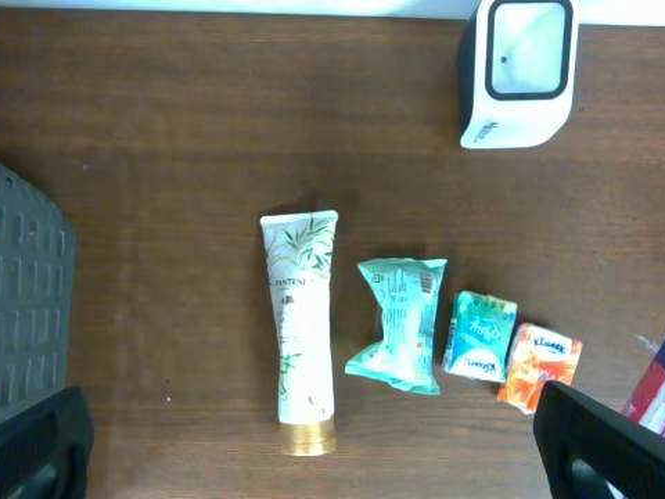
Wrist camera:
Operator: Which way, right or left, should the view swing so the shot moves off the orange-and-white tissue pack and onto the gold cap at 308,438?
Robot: left
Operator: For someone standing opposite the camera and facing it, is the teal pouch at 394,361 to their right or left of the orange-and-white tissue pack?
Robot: right
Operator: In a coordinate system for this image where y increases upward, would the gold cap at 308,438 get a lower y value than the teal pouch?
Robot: yes
